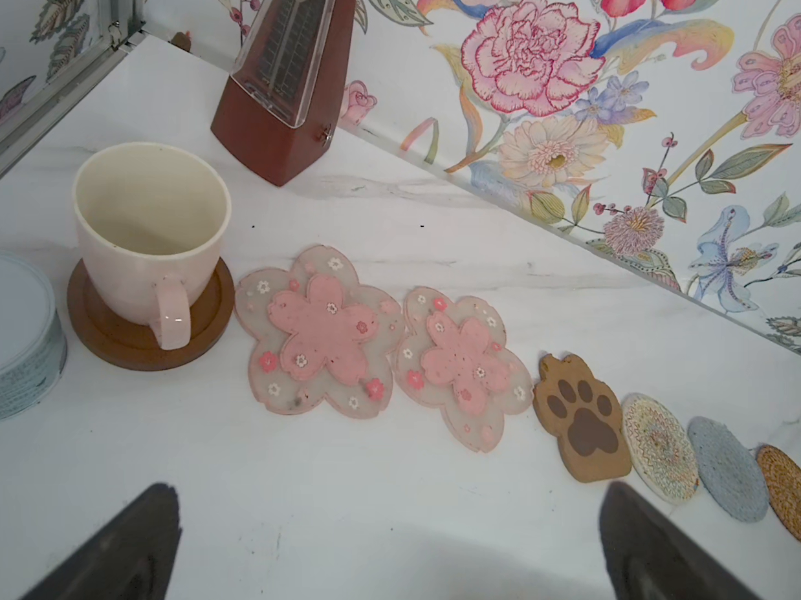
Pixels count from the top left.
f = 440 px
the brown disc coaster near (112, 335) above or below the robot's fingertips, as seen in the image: above
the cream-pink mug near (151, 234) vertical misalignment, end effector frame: 32 mm down
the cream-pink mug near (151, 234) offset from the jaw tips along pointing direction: 220 mm
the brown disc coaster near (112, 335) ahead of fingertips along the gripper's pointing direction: 184 mm
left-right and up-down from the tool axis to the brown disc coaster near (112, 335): 185 mm to the left, then 86 mm down
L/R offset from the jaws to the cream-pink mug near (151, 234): 163 mm to the left
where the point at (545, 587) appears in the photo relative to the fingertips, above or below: below
